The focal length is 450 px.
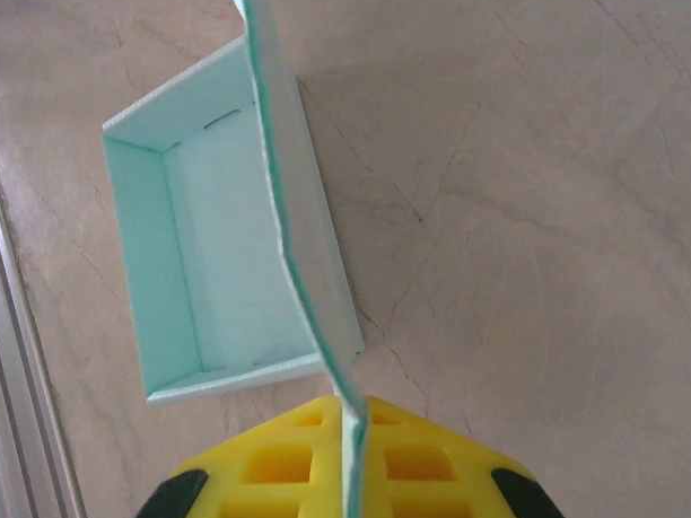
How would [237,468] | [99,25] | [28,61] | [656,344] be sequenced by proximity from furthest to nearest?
[28,61], [99,25], [656,344], [237,468]

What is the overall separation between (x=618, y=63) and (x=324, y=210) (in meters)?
0.141

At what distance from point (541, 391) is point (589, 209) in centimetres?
7.9

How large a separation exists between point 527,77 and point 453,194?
0.195 feet

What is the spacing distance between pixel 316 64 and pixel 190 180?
0.321ft

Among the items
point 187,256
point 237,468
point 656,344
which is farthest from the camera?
point 187,256

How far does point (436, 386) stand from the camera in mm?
205

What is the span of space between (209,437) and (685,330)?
0.236 meters

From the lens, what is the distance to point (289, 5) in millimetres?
241

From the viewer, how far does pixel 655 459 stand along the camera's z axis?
0.172 m

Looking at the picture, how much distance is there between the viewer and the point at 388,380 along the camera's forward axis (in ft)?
0.699

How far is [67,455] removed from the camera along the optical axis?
297 millimetres

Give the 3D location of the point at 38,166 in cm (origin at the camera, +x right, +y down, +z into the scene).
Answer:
(-22.5, -6.8, 31.9)

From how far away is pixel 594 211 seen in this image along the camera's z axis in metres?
0.182

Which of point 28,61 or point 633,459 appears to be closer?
point 633,459

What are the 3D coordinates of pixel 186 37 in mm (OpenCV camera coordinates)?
(-97, -136, 268)

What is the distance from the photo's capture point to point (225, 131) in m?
0.250

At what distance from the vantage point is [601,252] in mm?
181

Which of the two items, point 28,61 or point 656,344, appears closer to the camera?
point 656,344

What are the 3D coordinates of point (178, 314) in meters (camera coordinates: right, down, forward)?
(-0.093, 0.031, 0.246)

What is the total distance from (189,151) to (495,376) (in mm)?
206

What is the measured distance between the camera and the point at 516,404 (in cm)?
19.1
